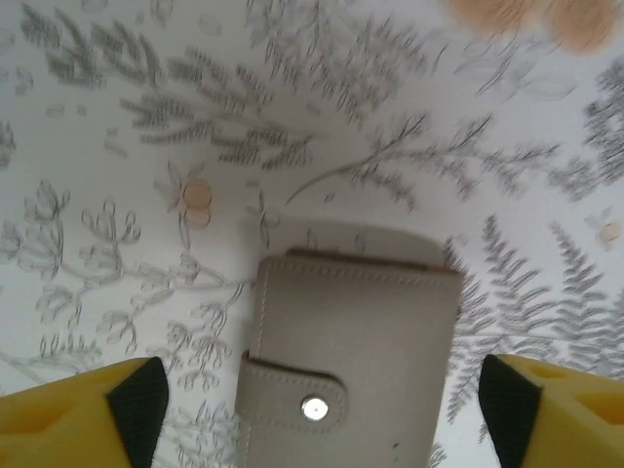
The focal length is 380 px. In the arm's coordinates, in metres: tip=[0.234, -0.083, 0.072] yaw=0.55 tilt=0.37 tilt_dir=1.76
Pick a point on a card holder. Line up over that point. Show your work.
Card holder: at (356, 341)
Going straight down, the gripper lands at: (307, 322)
Offset right in the picture ≈ 0.017 m
Offset up in the picture ≈ -0.007 m
Picture right, in the arm's axes = (cos(yaw), sin(yaw)) = (cos(0.55), sin(0.55)) = (0.853, 0.523)
Picture up, in the arm's axes = (-sin(yaw), cos(yaw)) = (-0.523, 0.853)
Move = offset right × picture right + offset up × picture up = 0.017 × (0.853, 0.523) + (-0.007) × (-0.523, 0.853) = (0.018, 0.003) m
Goal = tip + move = (0.234, -0.083) + (0.018, 0.003) = (0.252, -0.080) m
Distance to move = √(0.018² + 0.003²) = 0.018 m
Already lined up (within 0.02 m)? 0.018 < 0.02, so yes
